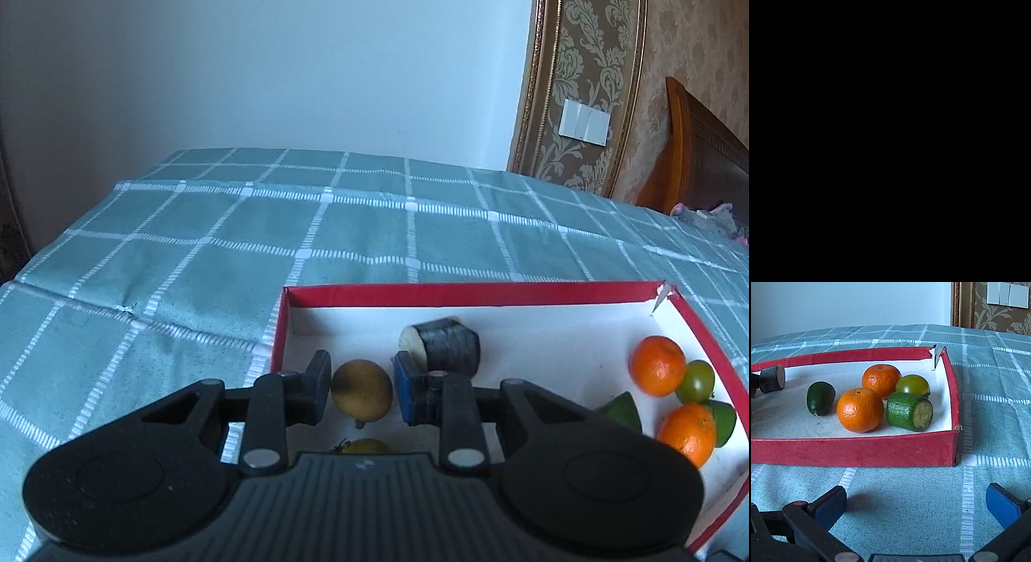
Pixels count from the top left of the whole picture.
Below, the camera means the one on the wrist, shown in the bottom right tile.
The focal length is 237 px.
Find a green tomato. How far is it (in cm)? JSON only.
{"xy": [913, 385], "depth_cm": 22.6}
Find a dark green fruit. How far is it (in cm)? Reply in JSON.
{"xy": [820, 398], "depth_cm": 22.2}
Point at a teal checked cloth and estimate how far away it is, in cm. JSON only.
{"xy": [1030, 417], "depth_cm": 22.8}
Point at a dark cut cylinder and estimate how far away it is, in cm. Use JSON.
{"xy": [772, 378], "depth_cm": 25.3}
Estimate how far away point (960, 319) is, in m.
0.732
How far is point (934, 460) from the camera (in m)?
0.170
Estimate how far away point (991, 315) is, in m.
0.735
